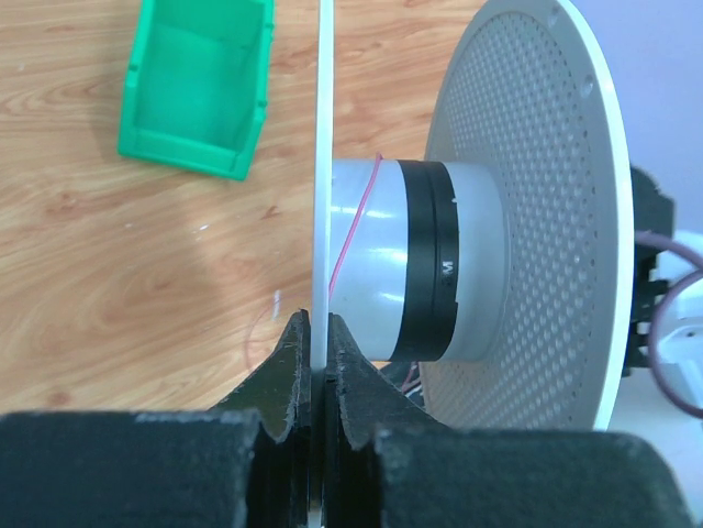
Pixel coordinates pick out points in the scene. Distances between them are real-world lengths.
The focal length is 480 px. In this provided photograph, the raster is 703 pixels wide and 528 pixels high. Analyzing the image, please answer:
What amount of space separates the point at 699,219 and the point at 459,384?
0.750 metres

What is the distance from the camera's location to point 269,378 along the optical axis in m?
0.091

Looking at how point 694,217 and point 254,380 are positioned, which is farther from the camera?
point 694,217

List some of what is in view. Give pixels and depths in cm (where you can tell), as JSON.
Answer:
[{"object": "hair-thin pinkish cable", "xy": [357, 215]}, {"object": "hub", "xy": [387, 264], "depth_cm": 15.3}]

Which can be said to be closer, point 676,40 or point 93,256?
point 93,256

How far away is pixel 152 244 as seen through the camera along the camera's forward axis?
43.8cm

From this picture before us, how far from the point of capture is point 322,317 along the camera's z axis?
10.4 centimetres

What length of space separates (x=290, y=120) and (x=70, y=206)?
0.825ft

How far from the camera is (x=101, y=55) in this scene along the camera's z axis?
0.456m

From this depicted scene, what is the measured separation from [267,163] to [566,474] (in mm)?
511

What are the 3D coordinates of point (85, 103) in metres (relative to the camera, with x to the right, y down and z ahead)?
(-0.255, -0.153, 0.438)

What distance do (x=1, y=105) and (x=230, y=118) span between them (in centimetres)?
20.8

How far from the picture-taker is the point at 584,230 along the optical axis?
0.367 feet

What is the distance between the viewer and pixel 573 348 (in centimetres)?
11.4

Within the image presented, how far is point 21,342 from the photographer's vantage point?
14.58 inches

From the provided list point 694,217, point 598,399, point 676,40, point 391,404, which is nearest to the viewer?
point 391,404

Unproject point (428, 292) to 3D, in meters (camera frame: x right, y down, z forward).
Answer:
(0.025, 0.009, 0.155)

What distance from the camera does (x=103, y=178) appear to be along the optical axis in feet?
1.413
